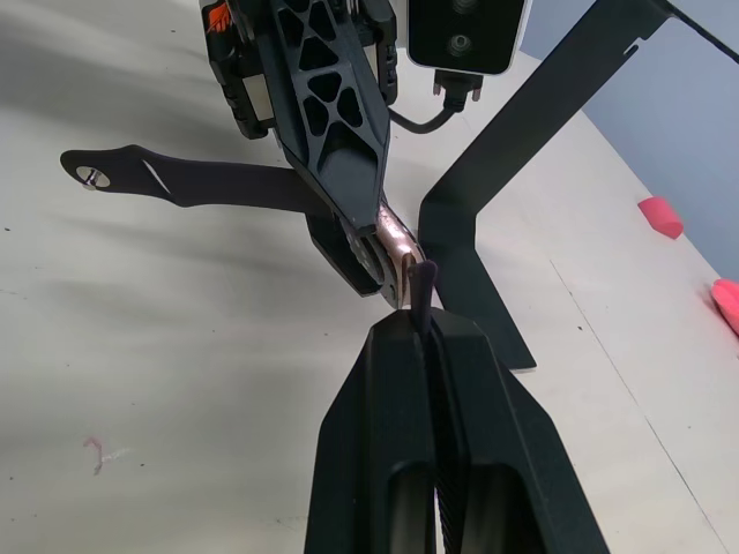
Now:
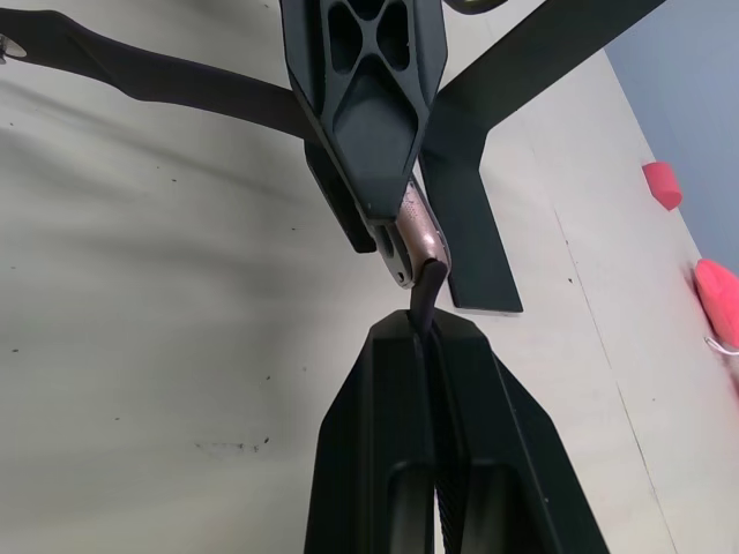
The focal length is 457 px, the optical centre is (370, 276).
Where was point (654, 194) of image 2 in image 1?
[654, 227]
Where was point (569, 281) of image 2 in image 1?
[579, 328]
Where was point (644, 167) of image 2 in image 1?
[640, 204]
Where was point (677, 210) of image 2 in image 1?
[684, 238]
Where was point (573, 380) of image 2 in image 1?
[597, 420]
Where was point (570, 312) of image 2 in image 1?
[585, 357]
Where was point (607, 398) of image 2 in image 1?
[637, 433]
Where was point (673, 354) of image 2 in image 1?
[705, 380]
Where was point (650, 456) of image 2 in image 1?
[696, 484]
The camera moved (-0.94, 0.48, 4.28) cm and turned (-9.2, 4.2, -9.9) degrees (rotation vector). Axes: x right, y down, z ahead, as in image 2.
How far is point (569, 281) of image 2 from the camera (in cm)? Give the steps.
Match in image 1: (579, 328)
Lens distortion: small
Without the rotation = (579, 328) rotated by (9.2, -4.2, 9.9) degrees = (533, 285)
Parallax in x = 533 − 569 = -36 px
Pixels from centre = 533 − 370 = 163 px
Depth = (focal length × move right − pixels from centre × move ahead) ÷ parallax = (457 × (-0.94) − 163 × 4.28) ÷ (-36) = (-429.58 − 697.64) ÷ (-36) = -1127.22 ÷ (-36) = 31.3 cm
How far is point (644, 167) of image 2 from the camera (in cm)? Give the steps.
Match in image 1: (640, 204)
Lens distortion: small
Without the rotation = (640, 204) rotated by (9.2, -4.2, 9.9) degrees = (618, 176)
Parallax in x = 618 − 644 = -26 px
Pixels from centre = 618 − 370 = 248 px
Depth = (focal length × move right − pixels from centre × move ahead) ÷ parallax = (457 × (-0.94) − 248 × 4.28) ÷ (-26) = (-429.58 − 1061.44) ÷ (-26) = -1491.02 ÷ (-26) = 57.3 cm
